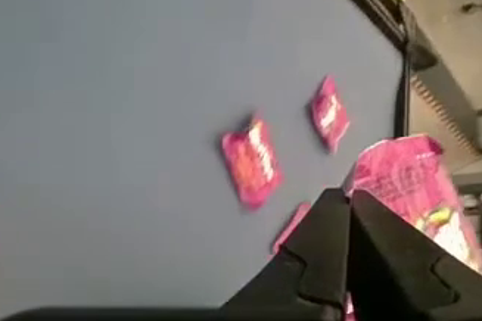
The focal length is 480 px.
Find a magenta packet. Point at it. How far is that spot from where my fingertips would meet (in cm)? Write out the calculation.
Where the fingertips would meet: pixel (349, 201), depth ~ 10.9 cm
Magenta packet: pixel (251, 162), depth ~ 47.8 cm
Ahead = object depth - fingertip depth = 47.8 - 10.9 = 36.9 cm
Right of the fingertips ~ -6.3 cm
Down from the fingertips ~ 2.4 cm
Distance = sqrt(ahead**2 + right**2 + down**2) = sqrt(36.9**2 + (-6.3)**2 + 2.4**2) = 37.5 cm
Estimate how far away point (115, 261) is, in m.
0.35
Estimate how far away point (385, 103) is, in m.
0.75
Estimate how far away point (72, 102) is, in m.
0.34
